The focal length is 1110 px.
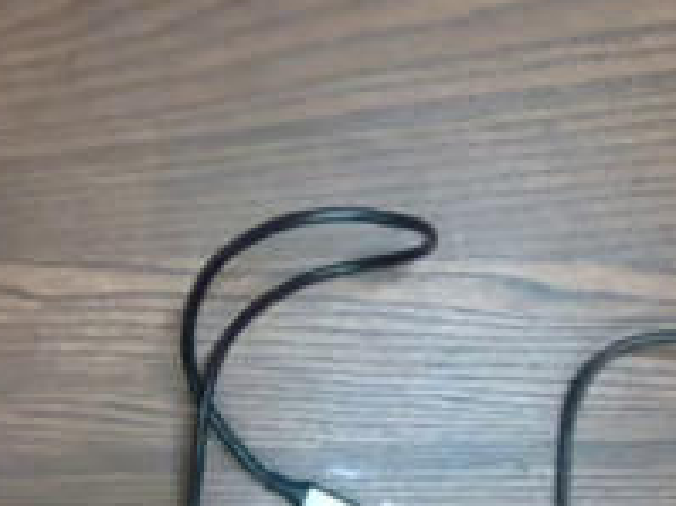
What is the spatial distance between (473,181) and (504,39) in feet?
0.210

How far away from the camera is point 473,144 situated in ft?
1.495

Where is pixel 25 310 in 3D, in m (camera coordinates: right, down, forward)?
(-0.116, 0.023, 0.422)

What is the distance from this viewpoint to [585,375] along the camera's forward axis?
0.435 m

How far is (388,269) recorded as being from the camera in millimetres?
439

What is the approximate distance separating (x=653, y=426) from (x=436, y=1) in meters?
0.196

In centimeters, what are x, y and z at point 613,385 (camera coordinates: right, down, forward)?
(11.1, 5.3, 43.5)

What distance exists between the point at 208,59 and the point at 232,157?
41mm

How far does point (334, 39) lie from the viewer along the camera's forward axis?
0.461 metres

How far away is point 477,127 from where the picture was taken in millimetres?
457

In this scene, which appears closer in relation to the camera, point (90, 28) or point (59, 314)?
point (59, 314)

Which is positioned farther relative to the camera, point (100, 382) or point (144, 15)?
point (144, 15)

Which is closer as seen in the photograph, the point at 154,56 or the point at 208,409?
the point at 208,409

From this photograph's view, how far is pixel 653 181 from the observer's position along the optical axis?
459 mm

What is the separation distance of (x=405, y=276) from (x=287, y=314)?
0.049 meters

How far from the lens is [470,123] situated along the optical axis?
1.501ft

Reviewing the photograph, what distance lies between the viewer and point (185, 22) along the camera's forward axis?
457mm

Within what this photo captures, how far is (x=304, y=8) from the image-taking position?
46.4cm

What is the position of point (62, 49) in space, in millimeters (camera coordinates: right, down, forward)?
(-106, -78, 449)

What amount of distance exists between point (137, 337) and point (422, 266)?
0.114m

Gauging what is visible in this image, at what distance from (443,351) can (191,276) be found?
101mm
